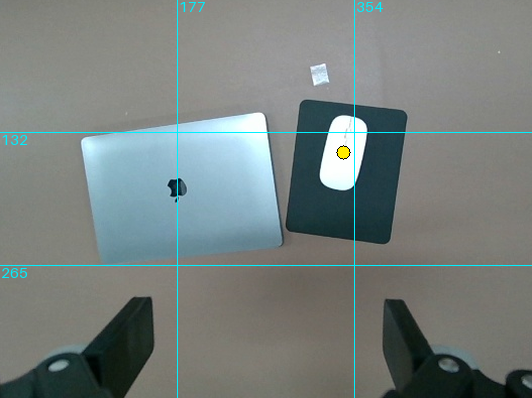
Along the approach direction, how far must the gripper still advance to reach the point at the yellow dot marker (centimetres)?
Estimated 43.3 cm.
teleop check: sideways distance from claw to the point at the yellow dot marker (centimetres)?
About 8.5 cm to the right, I think.
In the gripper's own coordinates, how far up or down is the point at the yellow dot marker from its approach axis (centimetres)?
You need 3.6 cm up.
